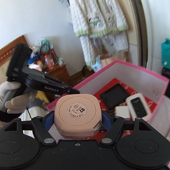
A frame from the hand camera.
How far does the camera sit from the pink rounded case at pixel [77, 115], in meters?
0.108 m
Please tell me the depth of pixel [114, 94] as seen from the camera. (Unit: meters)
0.314 m
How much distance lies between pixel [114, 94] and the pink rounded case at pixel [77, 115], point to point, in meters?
0.232 m
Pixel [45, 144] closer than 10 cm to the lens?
yes
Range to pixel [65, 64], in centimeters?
111.7 cm
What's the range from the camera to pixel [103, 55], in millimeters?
1213 mm
